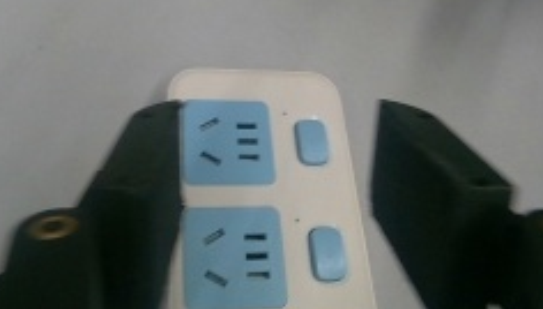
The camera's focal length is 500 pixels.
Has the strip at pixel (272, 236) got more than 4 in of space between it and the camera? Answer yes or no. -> yes
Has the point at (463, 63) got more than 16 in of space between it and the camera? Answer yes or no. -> no
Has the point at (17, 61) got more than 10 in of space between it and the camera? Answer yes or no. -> no
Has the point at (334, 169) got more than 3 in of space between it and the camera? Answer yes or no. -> yes
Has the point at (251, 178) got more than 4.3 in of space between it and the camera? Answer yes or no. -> yes
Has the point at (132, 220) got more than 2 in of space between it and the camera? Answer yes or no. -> yes
